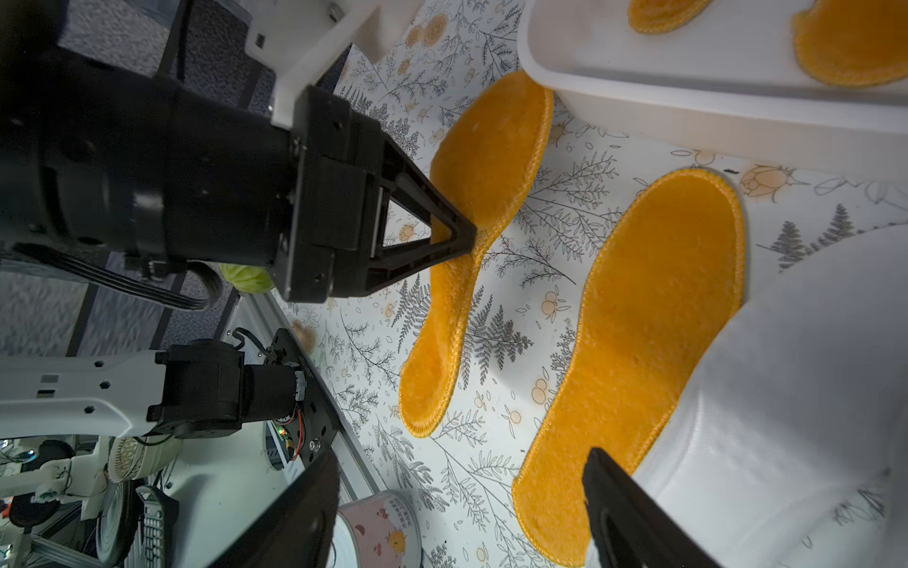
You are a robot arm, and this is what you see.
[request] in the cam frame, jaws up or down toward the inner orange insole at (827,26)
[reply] Up.
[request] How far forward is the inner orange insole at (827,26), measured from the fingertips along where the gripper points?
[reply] About 5.6 in.
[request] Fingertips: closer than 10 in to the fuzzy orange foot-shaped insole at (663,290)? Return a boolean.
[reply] True
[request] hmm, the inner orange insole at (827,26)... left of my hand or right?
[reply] Right.
